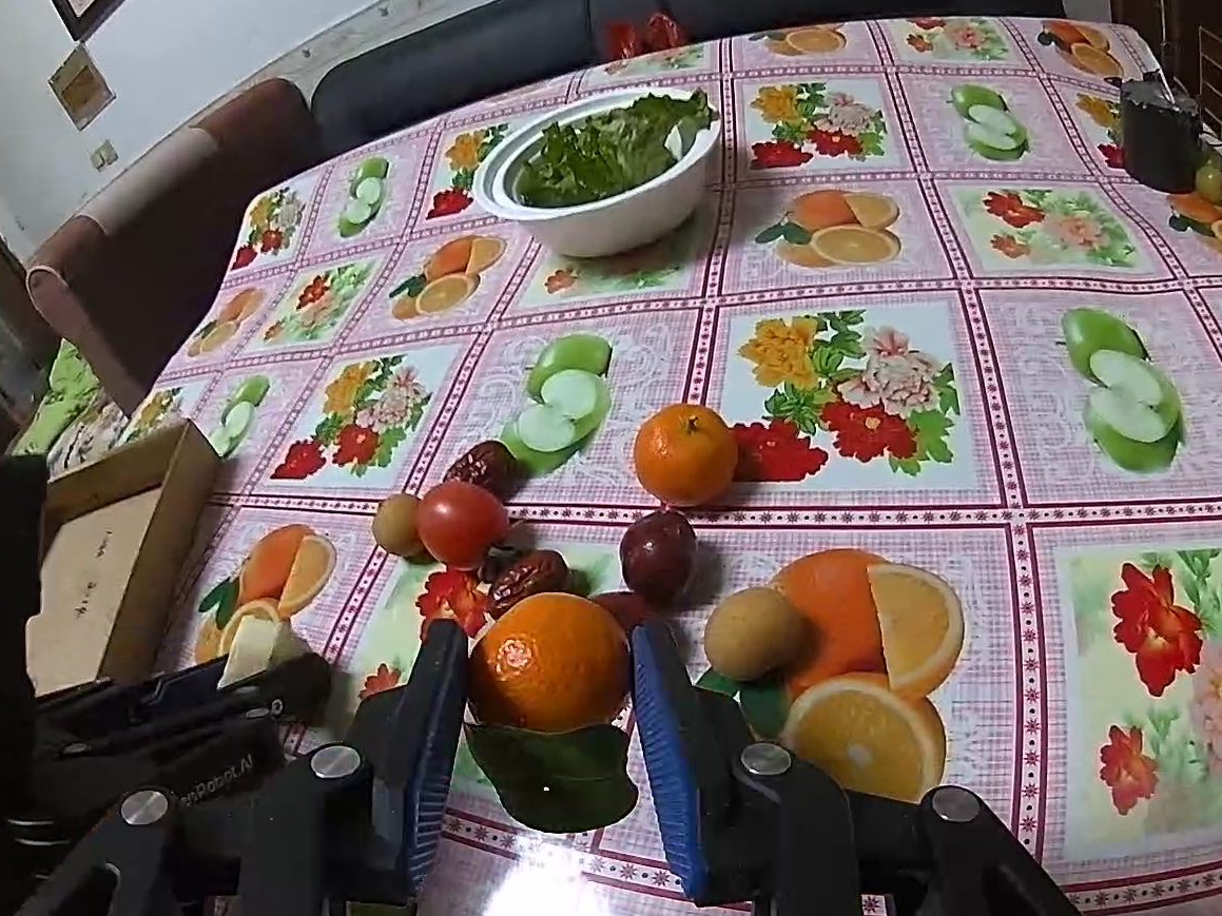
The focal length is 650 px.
Prompt: How far should the jaws open to grab the red tomato @ 460,519? Tell me briefly.
Response: I'd say 1.2 inches.

Prompt: Work out how far the orange @ 547,666 is from the camera's viewpoint. Tell me briefly.
Response: About 4.3 inches.

